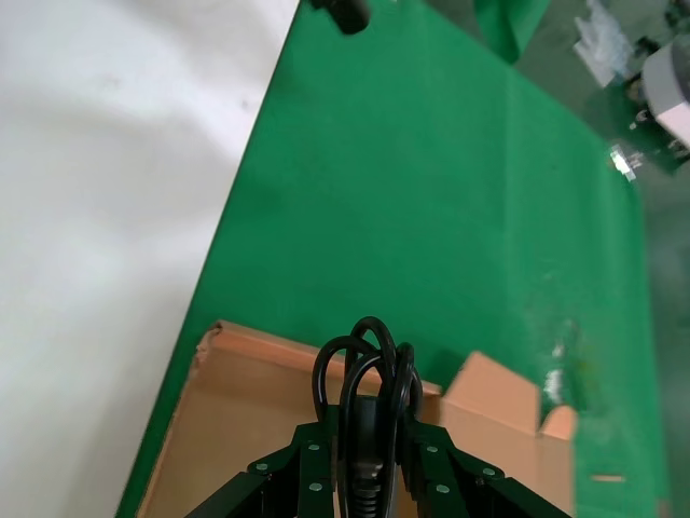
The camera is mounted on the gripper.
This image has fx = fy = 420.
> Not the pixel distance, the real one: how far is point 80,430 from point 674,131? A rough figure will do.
296 cm
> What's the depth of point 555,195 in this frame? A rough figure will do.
56 cm
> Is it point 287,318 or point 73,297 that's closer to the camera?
Point 73,297
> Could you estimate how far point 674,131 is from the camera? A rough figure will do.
230 cm
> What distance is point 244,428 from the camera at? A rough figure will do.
29 cm
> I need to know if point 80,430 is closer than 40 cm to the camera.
Yes
